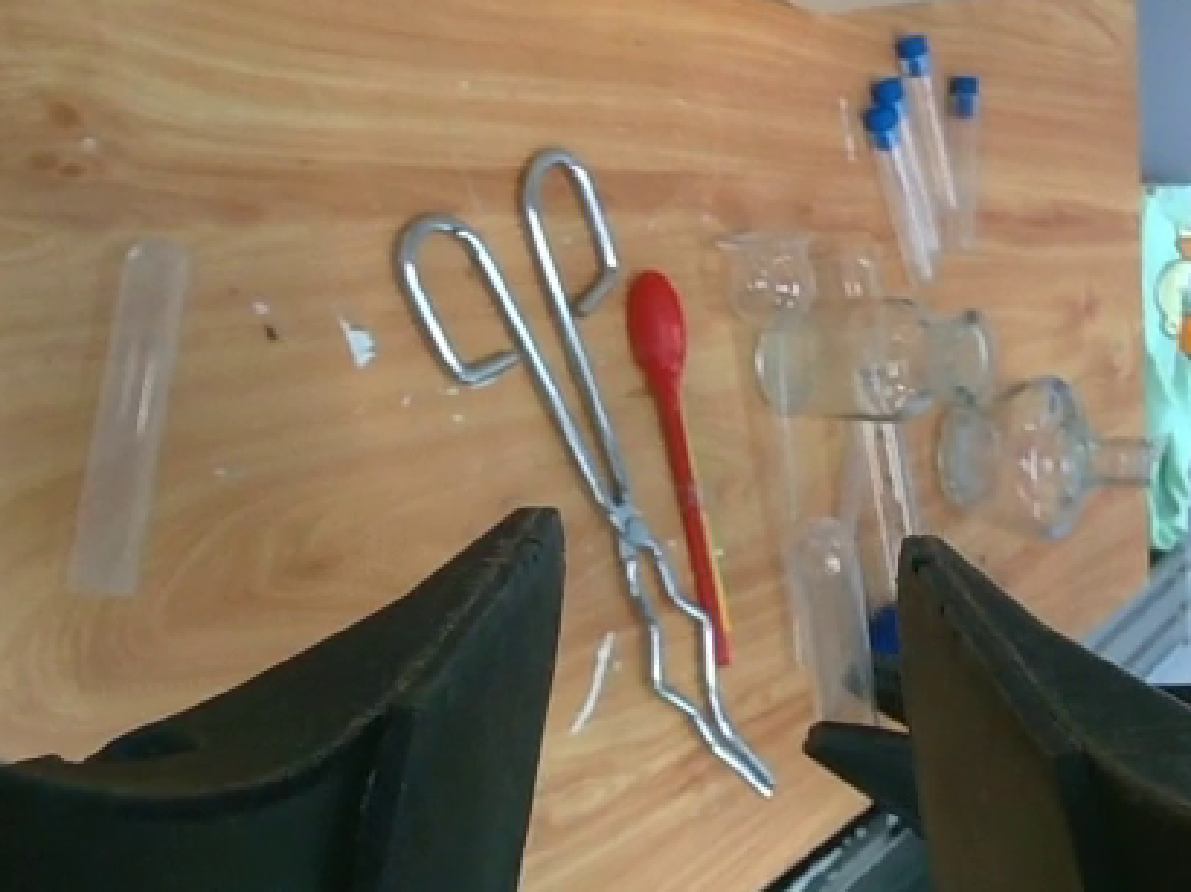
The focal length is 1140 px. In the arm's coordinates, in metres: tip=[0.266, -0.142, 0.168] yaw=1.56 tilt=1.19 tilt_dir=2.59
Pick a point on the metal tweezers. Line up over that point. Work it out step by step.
Metal tweezers: pixel (605, 475)
Spot straight below the gripper: (153, 489)
Offset right in the picture: about 0.144 m
Offset up in the picture: about 0.003 m
Picture right, in the arm's axes = (cos(yaw), sin(yaw)) = (cos(1.56), sin(1.56)) = (0.011, 1.000)
Picture up, in the arm's axes = (-sin(yaw), cos(yaw)) = (-1.000, 0.011)
Move = offset right * picture right + offset up * picture up = 0.144 * (0.011, 1.000) + 0.003 * (-1.000, 0.011) = (-0.001, 0.144) m
New position = tip + move = (0.266, -0.142) + (-0.001, 0.144) = (0.265, 0.002) m
Distance to move = sqrt((-0.001)^2 + 0.144^2) = 0.144 m
Lined up to begin with (within 0.02 m)? 0.144 >= 0.02, so no
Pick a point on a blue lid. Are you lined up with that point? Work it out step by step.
Blue lid: pixel (916, 53)
Spot straight below the gripper: (153, 489)
Offset right in the picture: about 0.319 m
Offset up in the picture: about 0.189 m
Picture right, in the arm's axes = (cos(yaw), sin(yaw)) = (cos(1.56), sin(1.56)) = (0.011, 1.000)
Picture up, in the arm's axes = (-sin(yaw), cos(yaw)) = (-1.000, 0.011)
Move = offset right * picture right + offset up * picture up = 0.319 * (0.011, 1.000) + 0.189 * (-1.000, 0.011) = (-0.185, 0.321) m
New position = tip + move = (0.266, -0.142) + (-0.185, 0.321) = (0.081, 0.179) m
Distance to move = sqrt((-0.185)^2 + 0.321^2) = 0.370 m
Lined up (within 0.02 m)? 0.370 >= 0.02, so no
